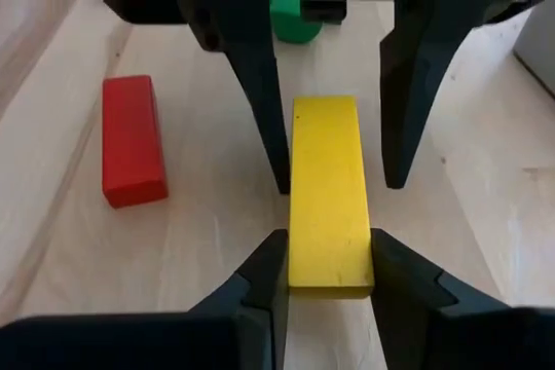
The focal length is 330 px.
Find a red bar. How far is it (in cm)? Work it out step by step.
Position in the image: (132, 139)
Endpoints: (102, 144), (160, 138)
Span in the image = sqrt((160 - 102)^2 + (144 - 138)^2) = 58 px
Physical span: about 2.5 cm
Depth = focal length * physical span / span in the image = 330 * 2.5 / 58 = 14.2 cm
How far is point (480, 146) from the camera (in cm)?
19.4
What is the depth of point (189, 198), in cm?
15.3
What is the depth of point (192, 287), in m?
0.129
